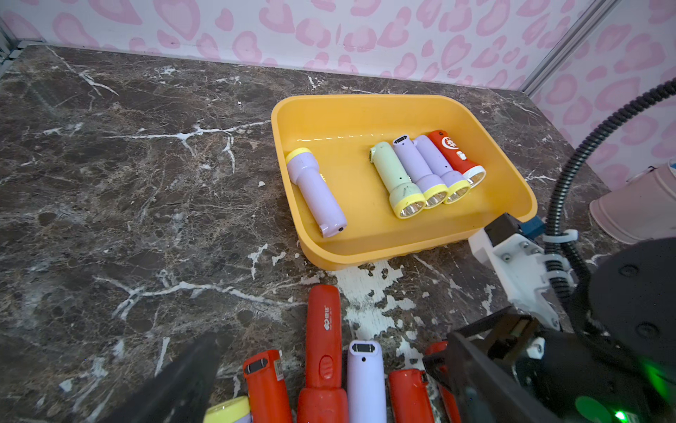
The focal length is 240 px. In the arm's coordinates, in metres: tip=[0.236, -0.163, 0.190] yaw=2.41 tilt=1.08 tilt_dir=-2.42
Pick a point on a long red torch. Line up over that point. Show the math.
Long red torch: pixel (321, 366)
Going straight down, the gripper lands at: (292, 366)
Error right in the image: about 0.023 m
Error up in the image: about -0.001 m
Image right, in the arm's axes = (cos(yaw), sin(yaw)) = (cos(2.41), sin(2.41)) = (-0.744, 0.668)
Image up, in the arm's axes = (-sin(yaw), cos(yaw)) = (-0.668, -0.744)
Move = error right * image right + error up * image up = 0.023 * (-0.744, 0.668) + (-0.001) * (-0.668, -0.744) = (-0.016, 0.016) m
Target = tip + move = (0.236, -0.163) + (-0.016, 0.016) = (0.220, -0.147) m
Distance to move = sqrt((-0.016)^2 + 0.016^2) = 0.023 m
Lined up to begin with (within 0.02 m)? 0.023 >= 0.02, so no
